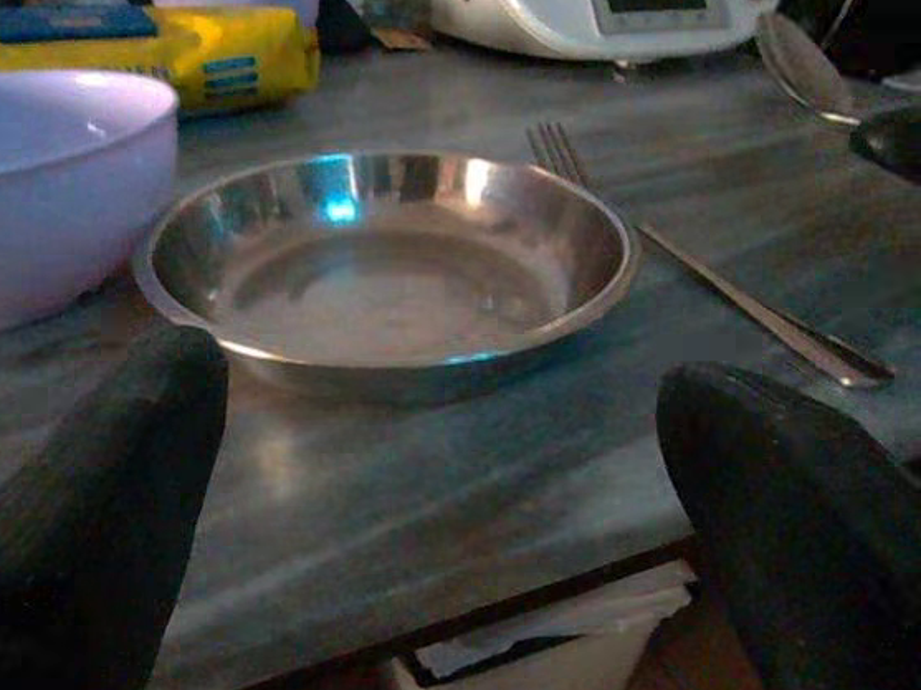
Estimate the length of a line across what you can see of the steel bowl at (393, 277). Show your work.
Actual span ≈ 14.2 cm
Edge pixels: (138, 277), (630, 277)
Span in the image = 630 - 138 = 492 px
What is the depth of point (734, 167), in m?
0.341
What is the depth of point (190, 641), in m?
0.133
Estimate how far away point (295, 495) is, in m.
0.161
